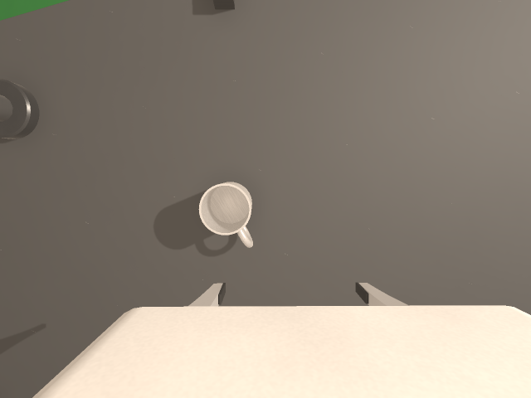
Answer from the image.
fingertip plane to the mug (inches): 12.4
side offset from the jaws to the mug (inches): left 3.1
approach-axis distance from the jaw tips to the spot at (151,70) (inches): 12.1
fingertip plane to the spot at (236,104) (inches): 12.4
